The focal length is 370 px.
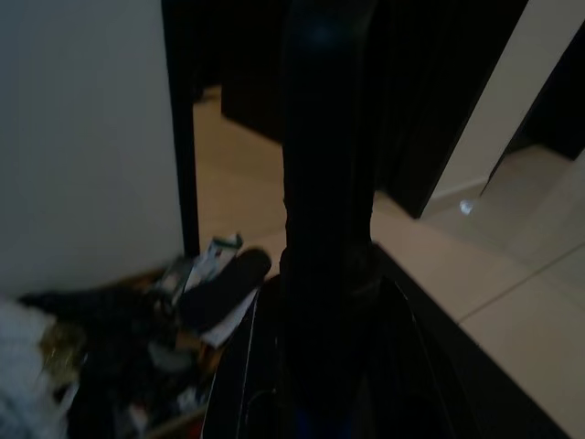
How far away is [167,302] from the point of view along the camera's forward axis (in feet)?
2.290

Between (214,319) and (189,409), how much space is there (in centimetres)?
14.7

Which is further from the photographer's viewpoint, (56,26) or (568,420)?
(568,420)

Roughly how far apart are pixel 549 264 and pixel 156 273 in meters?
1.201

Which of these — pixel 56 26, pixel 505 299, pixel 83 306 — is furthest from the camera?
pixel 505 299

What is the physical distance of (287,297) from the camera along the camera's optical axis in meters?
0.075

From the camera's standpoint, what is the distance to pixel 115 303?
2.002 feet

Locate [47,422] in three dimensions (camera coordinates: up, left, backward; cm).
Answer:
(-27.7, 31.9, -48.4)

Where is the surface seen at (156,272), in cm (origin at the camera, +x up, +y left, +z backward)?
(-11.8, 26.4, -72.8)

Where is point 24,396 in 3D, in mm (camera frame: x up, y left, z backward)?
(-239, 345, -479)

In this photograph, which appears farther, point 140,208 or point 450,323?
point 450,323

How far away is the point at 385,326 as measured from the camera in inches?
2.93

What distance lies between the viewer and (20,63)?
39.9 cm

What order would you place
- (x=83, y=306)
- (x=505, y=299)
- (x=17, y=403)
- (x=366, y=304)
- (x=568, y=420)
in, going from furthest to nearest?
(x=505, y=299) > (x=568, y=420) > (x=83, y=306) > (x=17, y=403) > (x=366, y=304)

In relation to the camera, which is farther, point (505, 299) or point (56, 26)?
point (505, 299)

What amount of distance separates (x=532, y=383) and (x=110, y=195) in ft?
3.216

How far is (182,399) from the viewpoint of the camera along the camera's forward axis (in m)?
0.610

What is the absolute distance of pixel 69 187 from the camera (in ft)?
1.707

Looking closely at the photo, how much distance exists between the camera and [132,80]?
474mm

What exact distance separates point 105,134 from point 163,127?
3.04 inches

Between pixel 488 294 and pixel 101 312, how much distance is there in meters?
0.990

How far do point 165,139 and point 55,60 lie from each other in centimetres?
17.1

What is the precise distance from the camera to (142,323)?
61.2 cm
